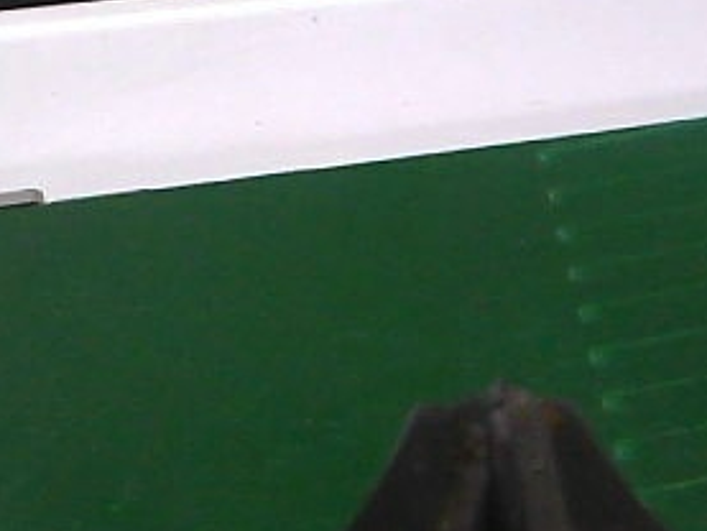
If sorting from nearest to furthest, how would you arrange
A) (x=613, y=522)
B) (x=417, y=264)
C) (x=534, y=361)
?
(x=613, y=522) < (x=534, y=361) < (x=417, y=264)

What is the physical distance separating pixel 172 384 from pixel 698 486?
150mm

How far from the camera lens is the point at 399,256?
0.39m

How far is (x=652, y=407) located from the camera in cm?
35.0

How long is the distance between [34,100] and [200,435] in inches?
8.73

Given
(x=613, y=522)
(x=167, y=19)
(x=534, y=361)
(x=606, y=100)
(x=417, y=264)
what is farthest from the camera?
(x=167, y=19)

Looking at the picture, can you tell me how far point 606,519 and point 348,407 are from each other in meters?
0.27

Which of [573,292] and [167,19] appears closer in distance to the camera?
[573,292]

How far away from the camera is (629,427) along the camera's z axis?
0.35 m

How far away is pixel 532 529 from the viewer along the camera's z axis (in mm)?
87

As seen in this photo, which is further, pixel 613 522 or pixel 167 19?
pixel 167 19

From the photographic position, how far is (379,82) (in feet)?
1.71

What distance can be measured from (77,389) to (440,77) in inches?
8.63

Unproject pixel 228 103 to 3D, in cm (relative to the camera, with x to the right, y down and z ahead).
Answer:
(-5.1, -6.6, 51.9)

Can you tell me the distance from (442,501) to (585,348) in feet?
0.91

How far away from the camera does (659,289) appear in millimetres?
373

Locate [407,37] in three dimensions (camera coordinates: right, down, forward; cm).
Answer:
(2.3, -9.8, 53.5)

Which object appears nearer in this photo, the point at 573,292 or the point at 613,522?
the point at 613,522

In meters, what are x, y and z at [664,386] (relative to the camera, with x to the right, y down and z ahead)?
(0.088, 0.035, 0.353)

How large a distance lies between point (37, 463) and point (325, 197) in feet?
0.38

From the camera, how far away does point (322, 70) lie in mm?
527

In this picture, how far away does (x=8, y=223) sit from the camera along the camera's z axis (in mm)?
406

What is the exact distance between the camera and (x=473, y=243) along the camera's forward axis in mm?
388
